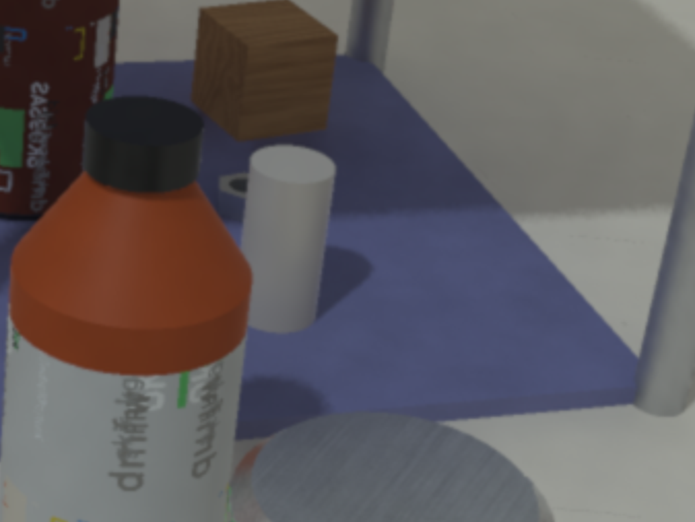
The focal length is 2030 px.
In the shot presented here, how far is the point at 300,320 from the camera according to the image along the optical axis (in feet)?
2.260

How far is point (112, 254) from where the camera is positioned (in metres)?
0.504

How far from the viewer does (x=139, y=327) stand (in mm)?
503

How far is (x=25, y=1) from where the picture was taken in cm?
69.1

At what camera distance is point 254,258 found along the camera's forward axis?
678 mm

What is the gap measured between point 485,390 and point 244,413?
0.084 metres

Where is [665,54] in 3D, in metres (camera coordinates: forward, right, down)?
(0.979, 0.150, -0.098)

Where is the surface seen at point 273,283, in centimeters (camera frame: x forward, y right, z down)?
(67.9, -2.5, 0.8)

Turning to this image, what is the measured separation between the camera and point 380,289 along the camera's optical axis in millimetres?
724

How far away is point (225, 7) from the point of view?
2.732ft

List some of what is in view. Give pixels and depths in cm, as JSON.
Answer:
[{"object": "cylinder", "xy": [285, 234], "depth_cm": 67.0}, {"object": "block", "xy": [262, 69], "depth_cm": 80.8}, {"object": "can", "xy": [21, 23], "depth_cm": 69.5}]

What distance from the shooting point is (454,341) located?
2.290ft
